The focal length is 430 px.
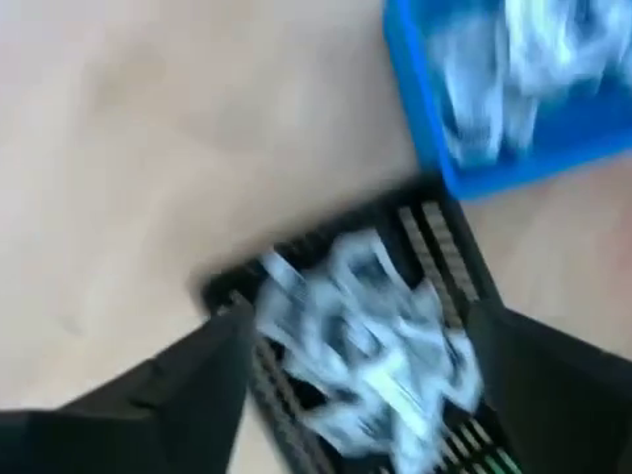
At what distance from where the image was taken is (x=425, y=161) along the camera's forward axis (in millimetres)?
203

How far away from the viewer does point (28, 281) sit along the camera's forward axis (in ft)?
0.652

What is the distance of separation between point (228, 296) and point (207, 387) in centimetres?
11.2

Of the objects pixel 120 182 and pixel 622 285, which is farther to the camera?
pixel 622 285

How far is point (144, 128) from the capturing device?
20.1 centimetres

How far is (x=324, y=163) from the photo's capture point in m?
0.213

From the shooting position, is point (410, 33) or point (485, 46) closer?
point (410, 33)

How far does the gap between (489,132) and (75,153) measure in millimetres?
193

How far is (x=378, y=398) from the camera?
0.203 metres

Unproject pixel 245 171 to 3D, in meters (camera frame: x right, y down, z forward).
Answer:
(-0.034, -0.032, 0.209)

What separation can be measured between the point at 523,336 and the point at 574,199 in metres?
0.189

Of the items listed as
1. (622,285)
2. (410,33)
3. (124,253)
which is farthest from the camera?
(622,285)

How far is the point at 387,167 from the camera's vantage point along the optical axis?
0.714 ft

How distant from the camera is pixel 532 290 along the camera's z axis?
9.20 inches

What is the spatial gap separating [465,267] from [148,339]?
6.02 inches

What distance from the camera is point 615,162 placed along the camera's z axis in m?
0.236

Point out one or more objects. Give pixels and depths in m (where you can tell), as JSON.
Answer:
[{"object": "black bin", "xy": [441, 250], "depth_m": 0.194}, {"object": "blue bin", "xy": [414, 98]}]

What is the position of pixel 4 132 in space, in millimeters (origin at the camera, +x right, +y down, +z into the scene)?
(-142, -48, 194)
